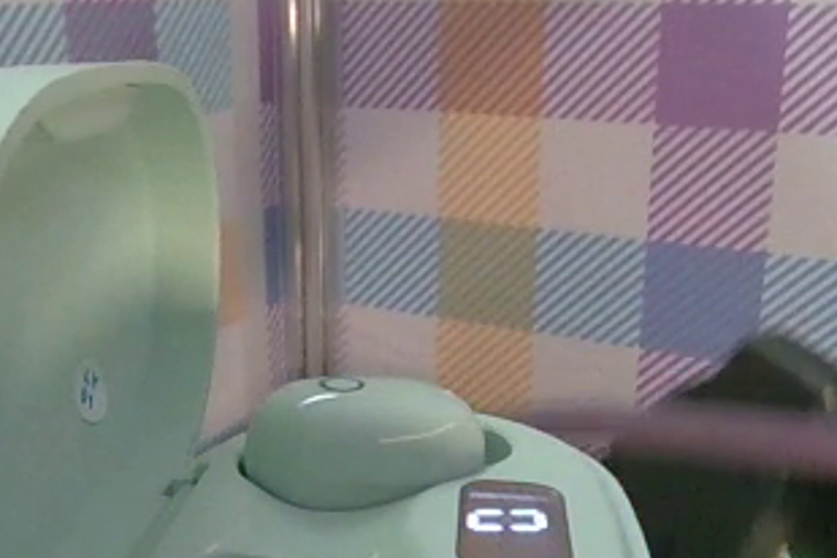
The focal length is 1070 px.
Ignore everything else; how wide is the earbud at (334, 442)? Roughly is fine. Roughly 1 centimetre.
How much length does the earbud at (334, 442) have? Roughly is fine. Roughly 2 centimetres.
